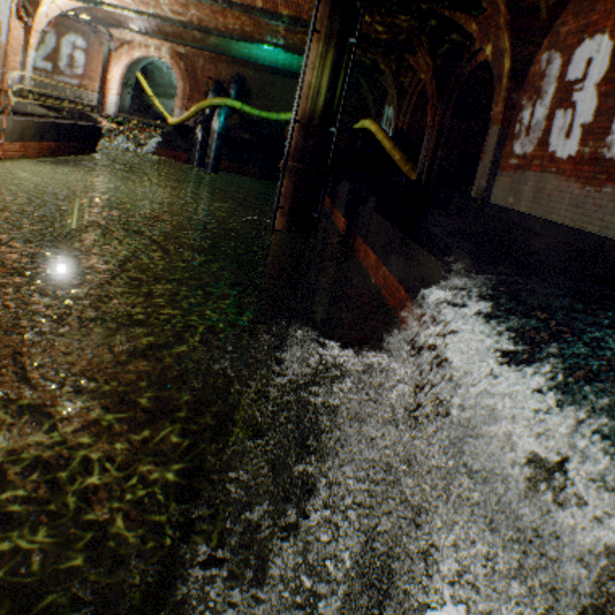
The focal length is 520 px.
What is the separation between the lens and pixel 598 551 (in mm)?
3430

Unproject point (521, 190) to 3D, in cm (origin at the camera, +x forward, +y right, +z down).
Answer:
(912, 395, -218)

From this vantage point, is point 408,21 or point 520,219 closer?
point 520,219

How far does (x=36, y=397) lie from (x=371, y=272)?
7.40 meters

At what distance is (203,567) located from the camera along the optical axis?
8066 millimetres

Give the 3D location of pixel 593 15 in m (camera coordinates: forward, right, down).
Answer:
(7.50, 4.58, -4.68)

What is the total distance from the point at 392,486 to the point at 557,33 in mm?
8080

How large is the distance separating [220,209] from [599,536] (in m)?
25.9

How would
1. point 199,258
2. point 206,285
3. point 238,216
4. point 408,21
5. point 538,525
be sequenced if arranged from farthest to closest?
point 238,216 > point 199,258 > point 206,285 > point 408,21 > point 538,525

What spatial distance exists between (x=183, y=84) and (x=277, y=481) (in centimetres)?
2415

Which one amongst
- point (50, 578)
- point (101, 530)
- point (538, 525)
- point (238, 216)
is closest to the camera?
point (538, 525)

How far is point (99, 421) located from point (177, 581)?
14.1 feet

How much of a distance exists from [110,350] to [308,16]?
10545mm

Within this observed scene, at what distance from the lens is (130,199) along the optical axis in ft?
89.7

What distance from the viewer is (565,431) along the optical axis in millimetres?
3755

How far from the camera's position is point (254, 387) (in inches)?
524

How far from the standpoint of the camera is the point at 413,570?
5.88 m

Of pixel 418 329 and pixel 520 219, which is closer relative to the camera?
pixel 418 329

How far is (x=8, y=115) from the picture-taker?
49.9 feet

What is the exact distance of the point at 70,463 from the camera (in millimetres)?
9993

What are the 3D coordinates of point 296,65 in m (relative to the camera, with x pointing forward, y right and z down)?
(22.59, -0.48, -11.24)

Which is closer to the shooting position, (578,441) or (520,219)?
(578,441)

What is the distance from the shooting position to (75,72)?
26986mm
